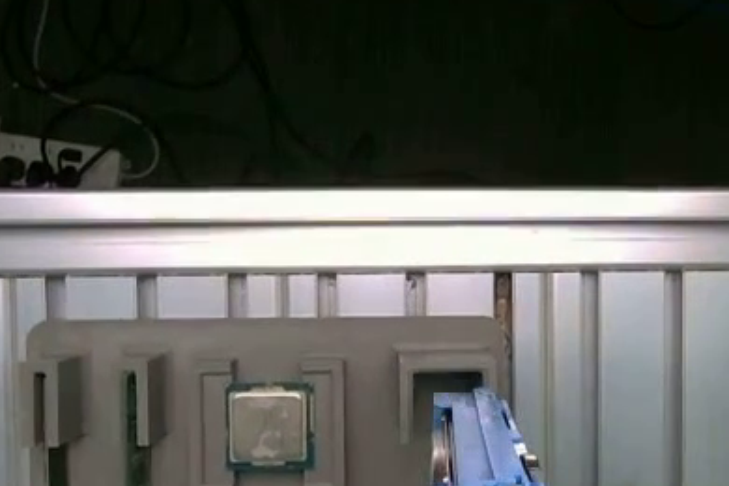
1. Between the disk and the image centre, which has the larger pixel x-coordinate, the object or the centre?
A. the centre B. the object
B.
2. Would it be incorrect to say the processor chip at (268, 428) sits farther from the lens than the disk?
A. no B. yes
A.
3. Which side of the disk, right or left, should a spoon go if it must sit between the disk and the processor chip at (268, 428) in the picture?
A. right B. left
B.
4. Would `dist(the processor chip at (268, 428)) < dist(the disk)` evaluate to true, with dist measured from the camera?
A. no B. yes
A.
